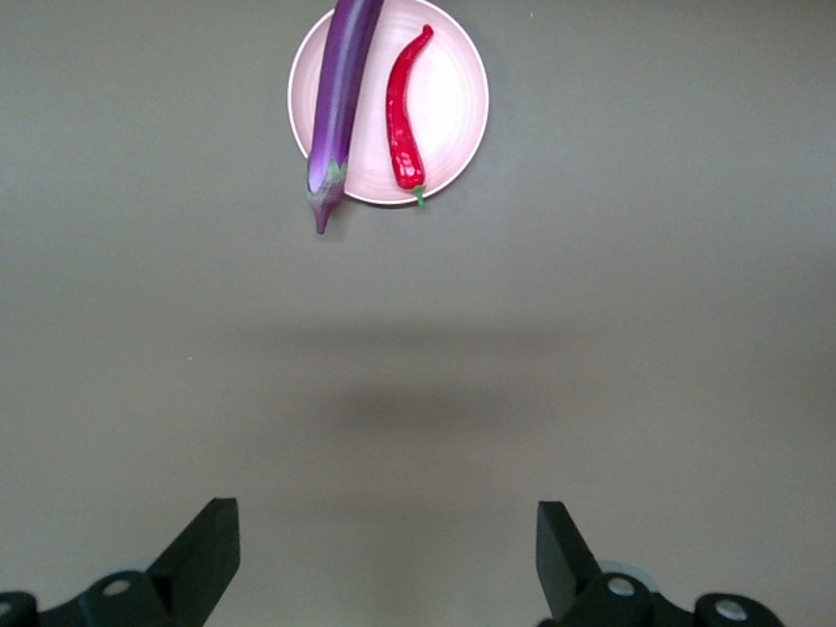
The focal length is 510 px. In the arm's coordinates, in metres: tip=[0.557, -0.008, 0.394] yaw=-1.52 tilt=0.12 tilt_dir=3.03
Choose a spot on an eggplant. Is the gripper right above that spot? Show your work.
Eggplant: pixel (353, 26)
Spot straight below the gripper: (419, 299)
Gap right in the image ≈ -0.054 m
Gap up in the image ≈ 0.262 m
Image right, in the arm's axes = (cos(yaw), sin(yaw)) = (cos(-1.52), sin(-1.52)) = (0.051, -0.999)
Image up, in the arm's axes = (-sin(yaw), cos(yaw)) = (0.999, 0.051)
Move = gap right · image right + gap up · image up = -0.054 · (0.051, -0.999) + 0.262 · (0.999, 0.051) = (0.259, 0.067) m
Goal = tip + move = (0.557, -0.008) + (0.259, 0.067) = (0.816, 0.059) m
Distance to move = √(0.259² + 0.067²) = 0.268 m
Lined up (within 0.02 m)? 0.268 ≥ 0.02, so no
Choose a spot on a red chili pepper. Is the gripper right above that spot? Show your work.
Red chili pepper: pixel (408, 163)
Spot straight below the gripper: (419, 299)
Gap right in the image ≈ -0.008 m
Gap up in the image ≈ 0.141 m
Image right, in the arm's axes = (cos(yaw), sin(yaw)) = (cos(-1.52), sin(-1.52)) = (0.051, -0.999)
Image up, in the arm's axes = (-sin(yaw), cos(yaw)) = (0.999, 0.051)
Move = gap right · image right + gap up · image up = -0.008 · (0.051, -0.999) + 0.141 · (0.999, 0.051) = (0.140, 0.015) m
Goal = tip + move = (0.557, -0.008) + (0.140, 0.015) = (0.697, 0.007) m
Distance to move = √(0.140² + 0.015²) = 0.141 m
Lined up (within 0.02 m)? 0.141 ≥ 0.02, so no
